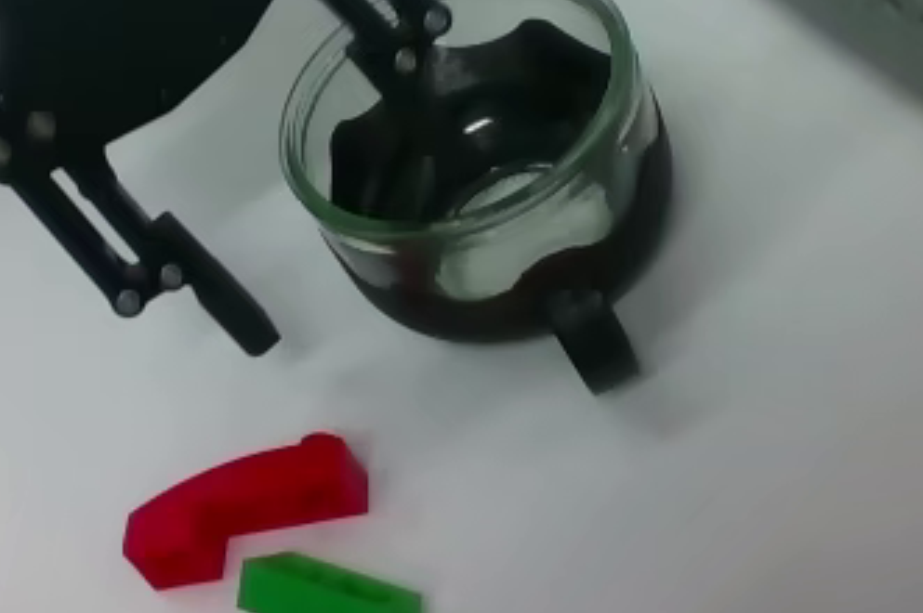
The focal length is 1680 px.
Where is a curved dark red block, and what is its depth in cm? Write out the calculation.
Location: (305, 483)
Opposite edges: (133, 560), (354, 460)
Size in the image = √((354 − 133)² + (560 − 460)²) = 243 px
True size ≈ 4.8 cm
Depth = focal length × true size ÷ size in the image = 1680 × 4.8 ÷ 243 = 33.2 cm
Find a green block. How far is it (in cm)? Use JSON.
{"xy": [305, 597], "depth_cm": 31.5}
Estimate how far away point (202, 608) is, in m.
0.34
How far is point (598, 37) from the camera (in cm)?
35.0
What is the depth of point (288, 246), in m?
0.40
